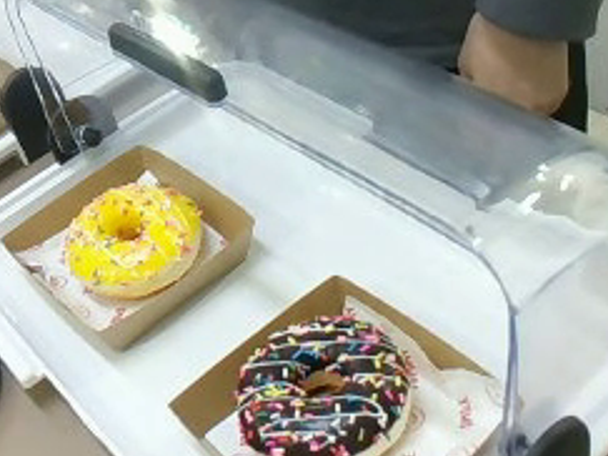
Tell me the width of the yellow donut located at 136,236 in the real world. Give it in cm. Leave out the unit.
9.1
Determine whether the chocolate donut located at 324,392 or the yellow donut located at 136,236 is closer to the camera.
chocolate donut
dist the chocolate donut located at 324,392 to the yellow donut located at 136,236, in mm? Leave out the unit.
200
